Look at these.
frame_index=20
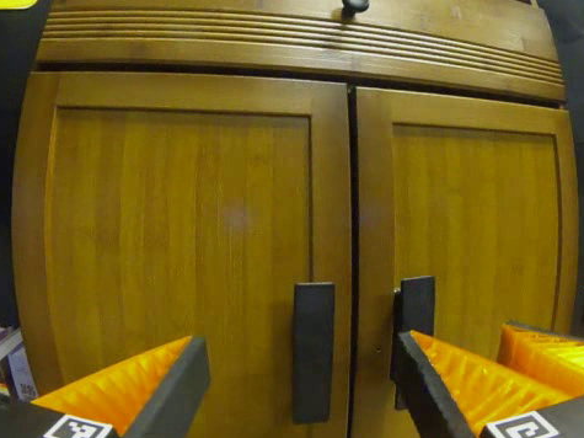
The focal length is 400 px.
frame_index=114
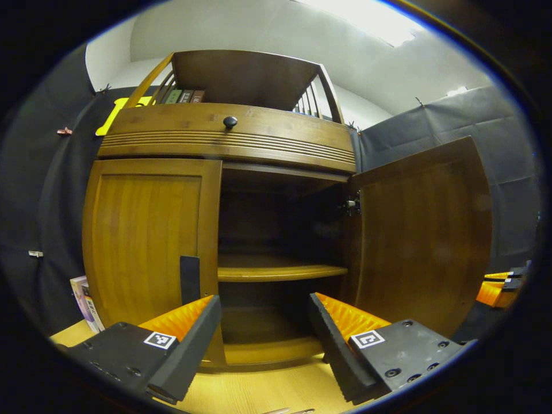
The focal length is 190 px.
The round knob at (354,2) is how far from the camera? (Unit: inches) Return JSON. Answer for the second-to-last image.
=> {"result_in": 12}
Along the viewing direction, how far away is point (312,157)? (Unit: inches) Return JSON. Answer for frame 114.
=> {"result_in": 14}
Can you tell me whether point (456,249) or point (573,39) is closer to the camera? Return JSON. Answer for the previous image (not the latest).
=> {"result": "point (456,249)"}
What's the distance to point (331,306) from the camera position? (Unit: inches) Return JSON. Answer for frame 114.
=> {"result_in": 5}
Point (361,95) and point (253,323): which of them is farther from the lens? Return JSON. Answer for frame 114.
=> {"result": "point (361,95)"}
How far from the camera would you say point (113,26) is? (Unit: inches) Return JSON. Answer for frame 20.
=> {"result_in": 11}
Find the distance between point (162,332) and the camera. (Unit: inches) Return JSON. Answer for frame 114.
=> {"result_in": 3}
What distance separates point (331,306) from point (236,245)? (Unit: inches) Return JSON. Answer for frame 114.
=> {"result_in": 22}
